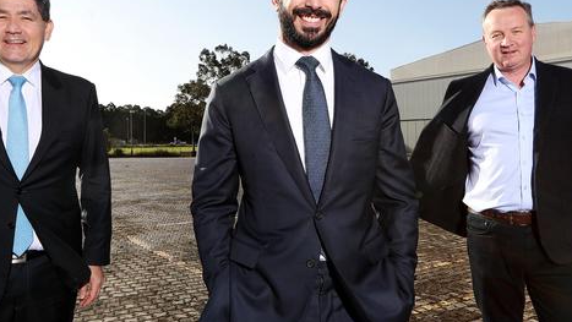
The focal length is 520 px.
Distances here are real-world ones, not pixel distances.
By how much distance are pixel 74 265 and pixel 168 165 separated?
3273cm

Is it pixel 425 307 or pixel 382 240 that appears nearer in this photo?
pixel 382 240

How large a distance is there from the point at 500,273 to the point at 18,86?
2.70m

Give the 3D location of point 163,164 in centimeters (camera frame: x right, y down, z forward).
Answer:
(-868, 26, 3623)

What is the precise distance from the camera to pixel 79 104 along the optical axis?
2.50 metres

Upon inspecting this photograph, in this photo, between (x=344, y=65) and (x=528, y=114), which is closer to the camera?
(x=344, y=65)

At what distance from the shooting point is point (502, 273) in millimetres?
2954

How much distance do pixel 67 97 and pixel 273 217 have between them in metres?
1.27

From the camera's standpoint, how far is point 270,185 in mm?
1946

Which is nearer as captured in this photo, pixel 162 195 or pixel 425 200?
pixel 425 200

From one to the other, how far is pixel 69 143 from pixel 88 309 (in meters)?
3.34

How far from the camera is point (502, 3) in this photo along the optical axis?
3027 millimetres

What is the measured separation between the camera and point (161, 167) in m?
32.8

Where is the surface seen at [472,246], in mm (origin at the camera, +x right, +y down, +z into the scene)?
(1093, 503, 3105)

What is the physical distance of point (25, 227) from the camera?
2.32 metres

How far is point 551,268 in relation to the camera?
9.32 feet

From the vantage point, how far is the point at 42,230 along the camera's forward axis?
228cm

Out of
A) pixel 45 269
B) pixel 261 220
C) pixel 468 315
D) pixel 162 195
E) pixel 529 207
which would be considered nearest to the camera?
pixel 261 220

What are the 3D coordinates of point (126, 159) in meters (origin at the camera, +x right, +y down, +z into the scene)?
(-14.33, -0.11, 45.89)

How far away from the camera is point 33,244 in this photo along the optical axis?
234 cm

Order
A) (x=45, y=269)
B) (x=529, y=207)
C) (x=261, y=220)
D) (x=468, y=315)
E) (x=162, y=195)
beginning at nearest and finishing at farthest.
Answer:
(x=261, y=220)
(x=45, y=269)
(x=529, y=207)
(x=468, y=315)
(x=162, y=195)

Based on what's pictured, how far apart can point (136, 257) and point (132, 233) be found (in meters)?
2.16

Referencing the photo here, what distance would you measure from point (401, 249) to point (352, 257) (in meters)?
0.23
